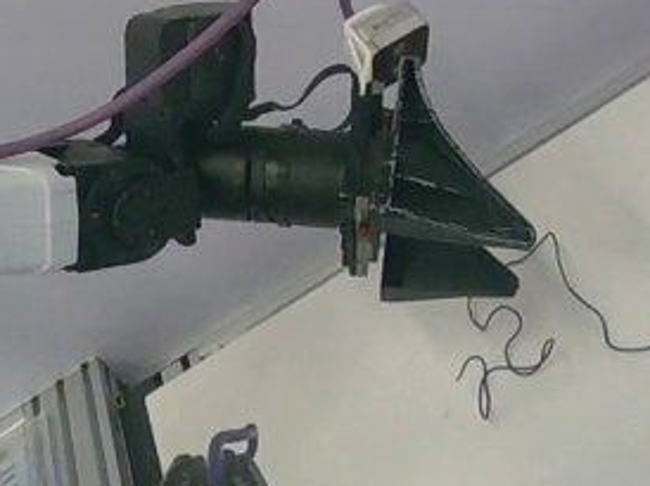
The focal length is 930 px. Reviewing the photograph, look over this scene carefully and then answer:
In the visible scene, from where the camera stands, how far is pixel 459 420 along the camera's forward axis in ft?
2.035

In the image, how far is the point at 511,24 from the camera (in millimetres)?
764

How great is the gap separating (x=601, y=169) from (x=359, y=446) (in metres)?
0.268

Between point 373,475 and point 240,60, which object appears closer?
point 240,60

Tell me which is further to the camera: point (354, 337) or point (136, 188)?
point (354, 337)

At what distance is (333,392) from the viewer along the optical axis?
2.250 feet

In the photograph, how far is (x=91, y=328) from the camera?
32.13 inches

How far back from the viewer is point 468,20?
749mm

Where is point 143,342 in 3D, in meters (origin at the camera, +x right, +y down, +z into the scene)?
(-0.169, 0.092, 0.843)

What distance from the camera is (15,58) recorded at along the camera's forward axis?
0.646 metres

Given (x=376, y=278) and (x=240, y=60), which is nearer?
(x=240, y=60)

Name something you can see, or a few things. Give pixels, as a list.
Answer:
- dark wire [228, 449]

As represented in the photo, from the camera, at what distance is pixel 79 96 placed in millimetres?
679

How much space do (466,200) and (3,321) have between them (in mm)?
455

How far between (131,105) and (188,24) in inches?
2.27

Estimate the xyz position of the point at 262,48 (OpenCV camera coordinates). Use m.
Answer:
(-0.049, -0.141, 0.704)

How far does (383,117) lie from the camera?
0.527 meters

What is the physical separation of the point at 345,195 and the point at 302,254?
331 millimetres
